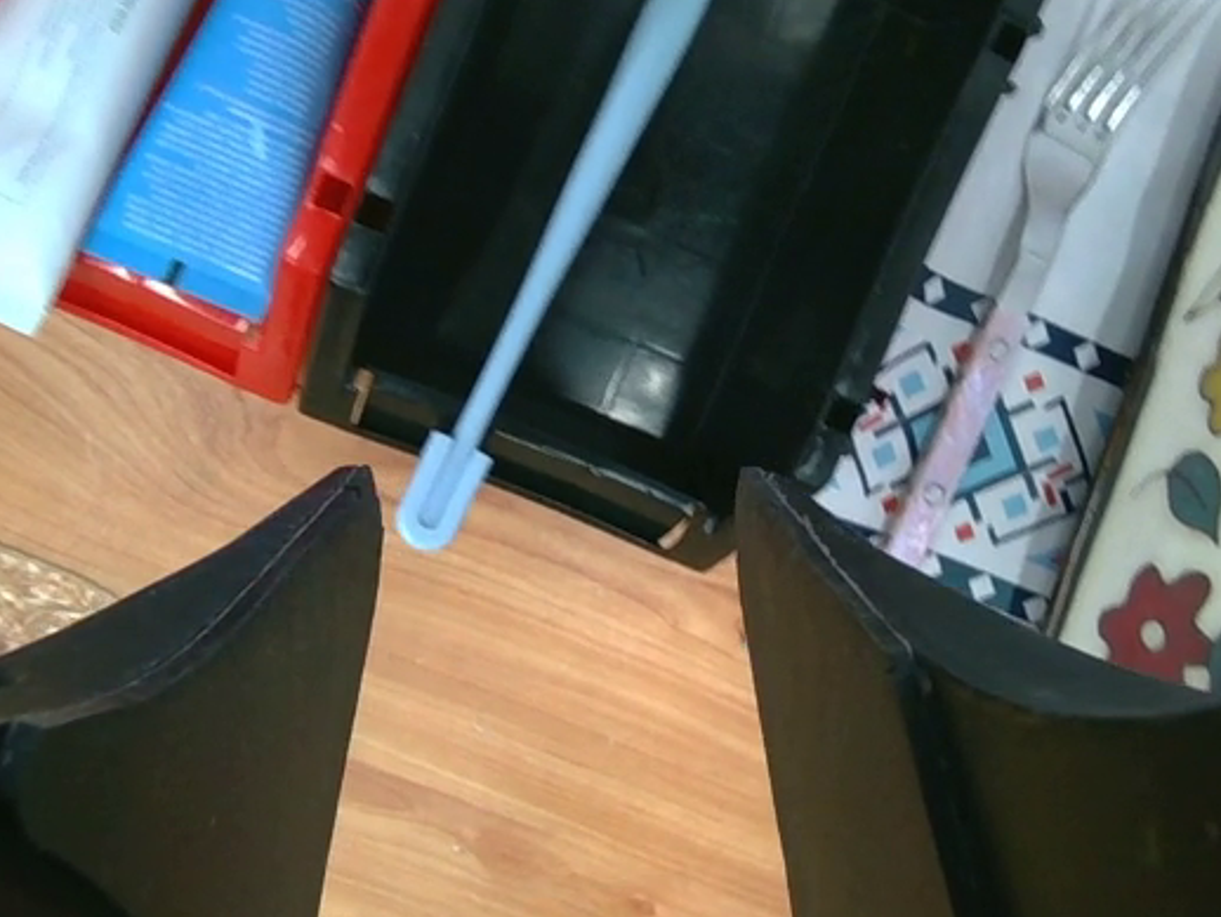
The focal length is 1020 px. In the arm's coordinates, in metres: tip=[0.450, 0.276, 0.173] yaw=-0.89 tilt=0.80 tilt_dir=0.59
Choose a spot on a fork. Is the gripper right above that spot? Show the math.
Fork: pixel (1033, 265)
Where the gripper would land: (503, 414)
Error right in the image ≈ 0.158 m
Error up in the image ≈ 0.037 m
Image right, in the arm's axes = (cos(yaw), sin(yaw)) = (cos(-0.89), sin(-0.89)) = (0.629, -0.777)
Image up, in the arm's axes = (-sin(yaw), cos(yaw)) = (0.777, 0.629)
Move = error right × image right + error up × image up = 0.158 × (0.629, -0.777) + 0.037 × (0.777, 0.629) = (0.128, -0.099) m
Goal = tip + move = (0.450, 0.276) + (0.128, -0.099) = (0.578, 0.177) m
Length of the move = √(0.128² + (-0.099)²) = 0.162 m
Lined up (within 0.02 m)? 0.162 ≥ 0.02, so no
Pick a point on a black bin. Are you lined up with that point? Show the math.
Black bin: pixel (797, 27)
Where the gripper would land: (503, 414)
Error right in the image ≈ 0.087 m
Error up in the image ≈ 0.106 m
Image right, in the arm's axes = (cos(yaw), sin(yaw)) = (cos(-0.89), sin(-0.89)) = (0.629, -0.777)
Image up, in the arm's axes = (-sin(yaw), cos(yaw)) = (0.777, 0.629)
Move = error right × image right + error up × image up = 0.087 × (0.629, -0.777) + 0.106 × (0.777, 0.629) = (0.137, -0.001) m
Goal = tip + move = (0.450, 0.276) + (0.137, -0.001) = (0.587, 0.275) m
Length of the move = √(0.137² + (-0.001)²) = 0.137 m
Lined up (within 0.02 m)? 0.137 ≥ 0.02, so no
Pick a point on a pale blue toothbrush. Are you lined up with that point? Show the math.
Pale blue toothbrush: pixel (571, 229)
Where the gripper would land: (503, 414)
Error right in the image ≈ 0.019 m
Error up in the image ≈ 0.045 m
Image right, in the arm's axes = (cos(yaw), sin(yaw)) = (cos(-0.89), sin(-0.89)) = (0.629, -0.777)
Image up, in the arm's axes = (-sin(yaw), cos(yaw)) = (0.777, 0.629)
Move = error right × image right + error up × image up = 0.019 × (0.629, -0.777) + 0.045 × (0.777, 0.629) = (0.047, 0.014) m
Goal = tip + move = (0.450, 0.276) + (0.047, 0.014) = (0.497, 0.290) m
Length of the move = √(0.047² + 0.014²) = 0.049 m
Lined up (within 0.02 m)? 0.049 ≥ 0.02, so no
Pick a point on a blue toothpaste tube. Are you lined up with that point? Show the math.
Blue toothpaste tube: pixel (255, 62)
Where the gripper would land: (503, 414)
Error right in the image ≈ -0.057 m
Error up in the image ≈ 0.085 m
Image right, in the arm's axes = (cos(yaw), sin(yaw)) = (cos(-0.89), sin(-0.89)) = (0.629, -0.777)
Image up, in the arm's axes = (-sin(yaw), cos(yaw)) = (0.777, 0.629)
Move = error right × image right + error up × image up = -0.057 × (0.629, -0.777) + 0.085 × (0.777, 0.629) = (0.030, 0.098) m
Goal = tip + move = (0.450, 0.276) + (0.030, 0.098) = (0.480, 0.374) m
Length of the move = √(0.030² + 0.098²) = 0.102 m
Lined up (within 0.02 m)? 0.102 ≥ 0.02, so no
